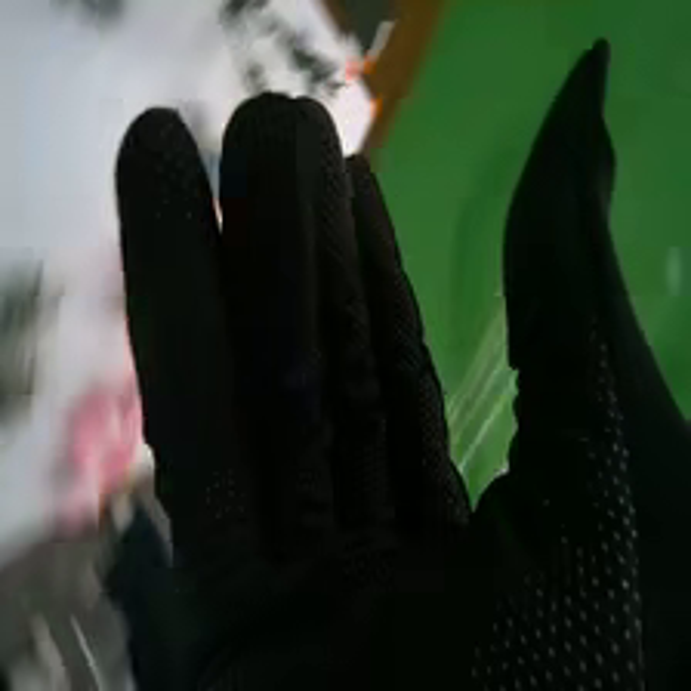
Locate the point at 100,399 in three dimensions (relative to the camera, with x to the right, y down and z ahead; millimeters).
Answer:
(-186, 24, 258)

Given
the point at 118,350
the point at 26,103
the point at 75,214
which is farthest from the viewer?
the point at 118,350

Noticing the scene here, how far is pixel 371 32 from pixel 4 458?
332 millimetres

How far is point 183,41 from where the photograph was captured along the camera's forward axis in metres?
0.188

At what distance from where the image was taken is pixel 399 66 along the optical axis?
0.403 m

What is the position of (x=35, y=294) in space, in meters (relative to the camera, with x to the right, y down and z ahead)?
(-0.167, -0.015, 0.184)

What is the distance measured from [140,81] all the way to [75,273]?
0.075m

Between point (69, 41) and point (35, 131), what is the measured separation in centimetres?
2.8

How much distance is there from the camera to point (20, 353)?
19.3 centimetres

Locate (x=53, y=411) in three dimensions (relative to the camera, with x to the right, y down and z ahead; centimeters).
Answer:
(-19.6, 2.6, 23.0)

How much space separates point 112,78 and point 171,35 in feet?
0.103

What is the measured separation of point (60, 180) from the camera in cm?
16.9

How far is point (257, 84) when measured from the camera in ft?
0.800

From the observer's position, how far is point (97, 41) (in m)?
0.157

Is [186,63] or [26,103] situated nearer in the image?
[26,103]

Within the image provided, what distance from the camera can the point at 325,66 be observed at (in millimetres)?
295

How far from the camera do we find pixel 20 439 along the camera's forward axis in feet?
0.716

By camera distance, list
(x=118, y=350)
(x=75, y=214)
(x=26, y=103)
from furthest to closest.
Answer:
(x=118, y=350) → (x=75, y=214) → (x=26, y=103)

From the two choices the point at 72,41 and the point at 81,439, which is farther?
the point at 81,439

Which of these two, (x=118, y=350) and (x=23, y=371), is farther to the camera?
(x=118, y=350)

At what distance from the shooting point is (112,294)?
8.86 inches

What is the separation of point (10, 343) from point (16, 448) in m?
0.058
